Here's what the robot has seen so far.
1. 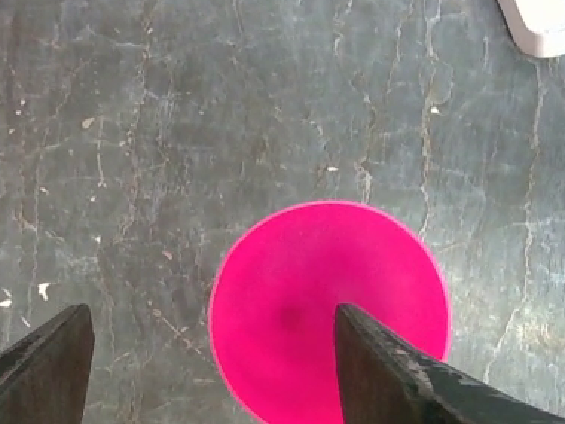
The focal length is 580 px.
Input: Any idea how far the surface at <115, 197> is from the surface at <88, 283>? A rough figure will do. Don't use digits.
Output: Fifty-seven millimetres
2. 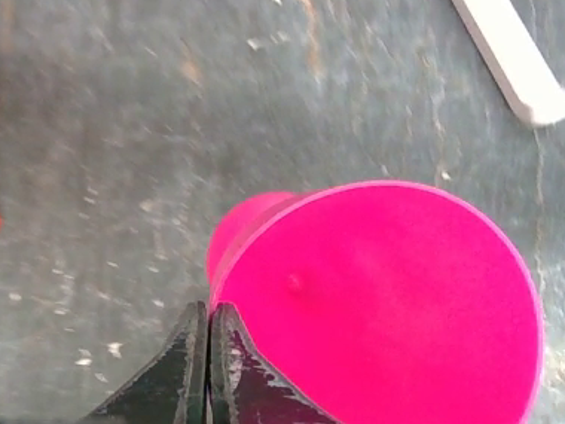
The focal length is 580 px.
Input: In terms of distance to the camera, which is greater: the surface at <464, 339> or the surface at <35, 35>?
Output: The surface at <35, 35>
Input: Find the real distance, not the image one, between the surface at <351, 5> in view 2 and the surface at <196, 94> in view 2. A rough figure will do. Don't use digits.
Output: One hundred forty-nine millimetres
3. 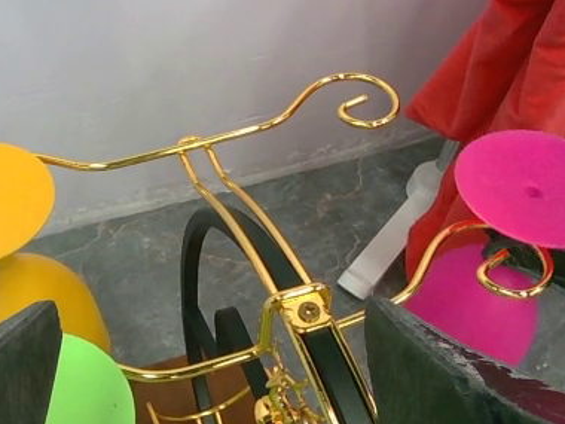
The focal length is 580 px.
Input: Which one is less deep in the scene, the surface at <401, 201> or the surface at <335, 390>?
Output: The surface at <335, 390>
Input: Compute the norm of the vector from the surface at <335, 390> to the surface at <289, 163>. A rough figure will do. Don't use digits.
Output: Four hundred seventy-six millimetres
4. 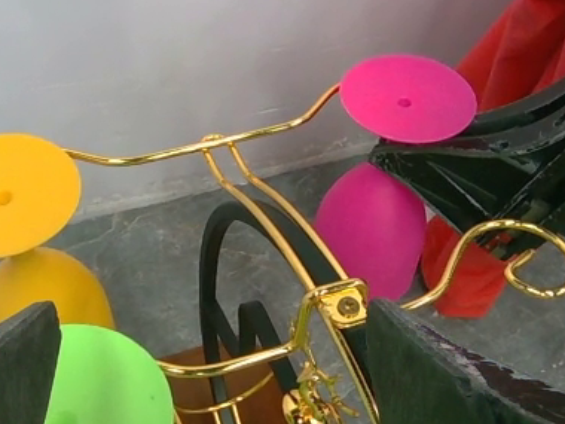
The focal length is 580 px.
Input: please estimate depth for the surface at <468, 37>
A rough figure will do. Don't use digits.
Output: Six hundred eighteen millimetres
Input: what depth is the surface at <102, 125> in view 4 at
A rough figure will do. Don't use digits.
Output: Five hundred four millimetres
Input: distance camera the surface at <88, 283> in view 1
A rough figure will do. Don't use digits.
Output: Three hundred fifty-two millimetres
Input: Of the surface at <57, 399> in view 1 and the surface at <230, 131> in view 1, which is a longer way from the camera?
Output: The surface at <230, 131> in view 1
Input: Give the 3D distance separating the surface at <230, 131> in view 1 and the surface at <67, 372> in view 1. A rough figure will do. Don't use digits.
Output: Two hundred seventy-seven millimetres
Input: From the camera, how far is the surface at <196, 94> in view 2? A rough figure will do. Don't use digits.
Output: Four hundred seventy-two millimetres
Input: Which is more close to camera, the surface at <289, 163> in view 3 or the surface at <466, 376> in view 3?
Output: The surface at <466, 376> in view 3
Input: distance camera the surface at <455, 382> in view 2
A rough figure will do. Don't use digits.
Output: One hundred sixty-one millimetres
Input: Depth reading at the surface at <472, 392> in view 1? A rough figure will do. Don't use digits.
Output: Ninety-one millimetres
